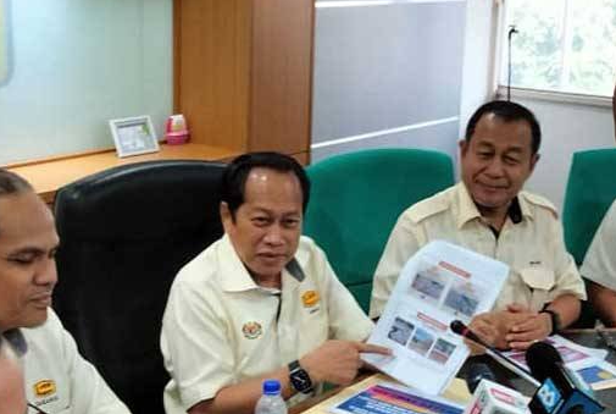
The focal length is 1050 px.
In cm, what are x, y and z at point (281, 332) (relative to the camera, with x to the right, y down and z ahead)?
(-6, 28, 230)

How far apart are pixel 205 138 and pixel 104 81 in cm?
51

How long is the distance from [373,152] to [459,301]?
3.06 ft

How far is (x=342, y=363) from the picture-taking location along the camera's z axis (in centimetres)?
214

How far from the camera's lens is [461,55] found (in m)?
5.72

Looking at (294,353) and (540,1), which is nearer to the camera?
(294,353)

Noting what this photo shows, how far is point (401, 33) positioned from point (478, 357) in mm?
3055

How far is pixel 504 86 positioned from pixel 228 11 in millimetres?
2704

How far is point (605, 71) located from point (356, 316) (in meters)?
4.09

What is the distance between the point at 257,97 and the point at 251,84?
2.8 inches

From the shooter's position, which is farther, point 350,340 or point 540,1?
point 540,1

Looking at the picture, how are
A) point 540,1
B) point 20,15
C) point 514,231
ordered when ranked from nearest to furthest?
point 514,231 → point 20,15 → point 540,1

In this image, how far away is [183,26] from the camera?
4.41m

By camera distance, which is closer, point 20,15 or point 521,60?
point 20,15

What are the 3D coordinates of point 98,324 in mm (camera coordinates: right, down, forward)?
(-443, 247, 2193)

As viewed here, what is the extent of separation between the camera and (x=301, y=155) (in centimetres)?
459

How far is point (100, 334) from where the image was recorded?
2.20 metres

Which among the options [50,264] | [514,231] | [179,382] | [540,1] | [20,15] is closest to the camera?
[50,264]

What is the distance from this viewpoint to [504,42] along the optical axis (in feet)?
21.1

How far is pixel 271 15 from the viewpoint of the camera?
4.26m

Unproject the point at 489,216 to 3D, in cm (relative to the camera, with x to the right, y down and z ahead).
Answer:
(48, 3, 277)

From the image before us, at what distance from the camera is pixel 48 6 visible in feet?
12.8

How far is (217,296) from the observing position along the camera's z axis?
2.18 metres
